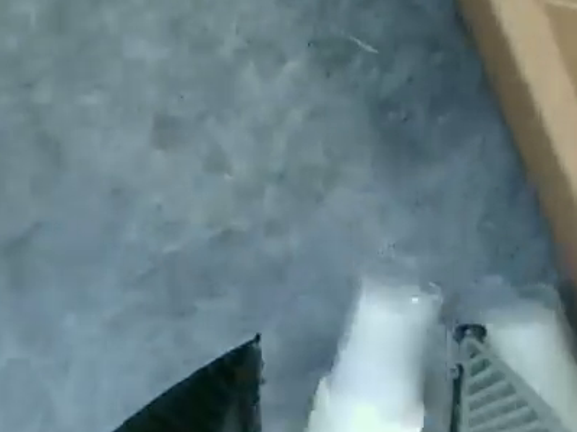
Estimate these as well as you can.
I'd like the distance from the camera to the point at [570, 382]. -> roughly 0.113 m
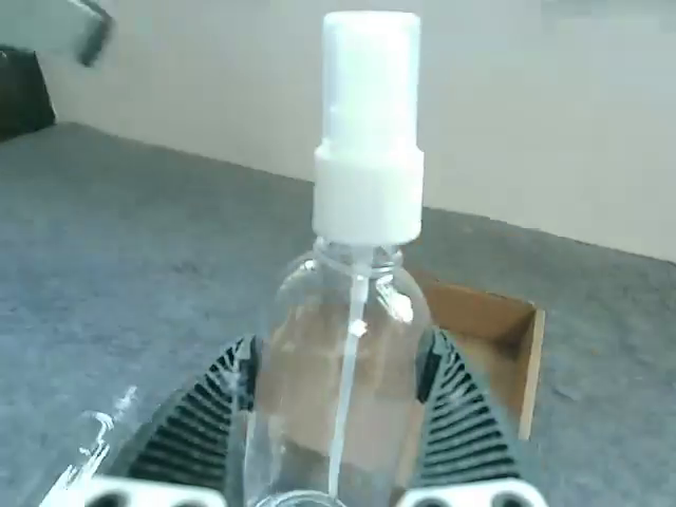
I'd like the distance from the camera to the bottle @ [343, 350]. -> roughly 0.096 m
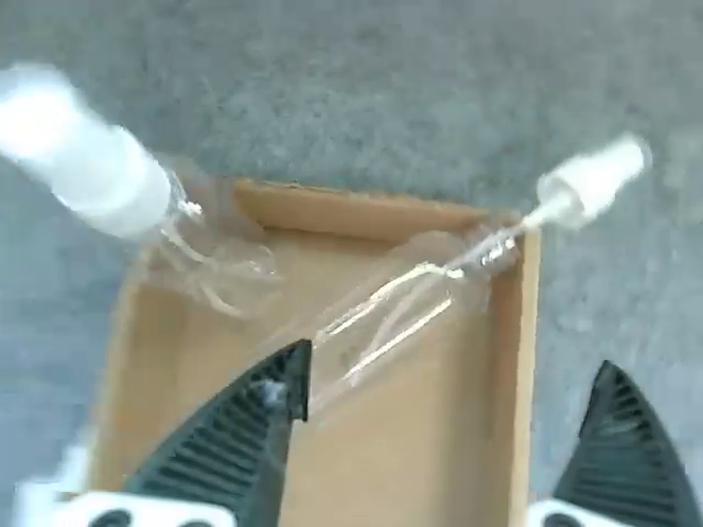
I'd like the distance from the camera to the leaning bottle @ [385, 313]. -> roughly 0.220 m
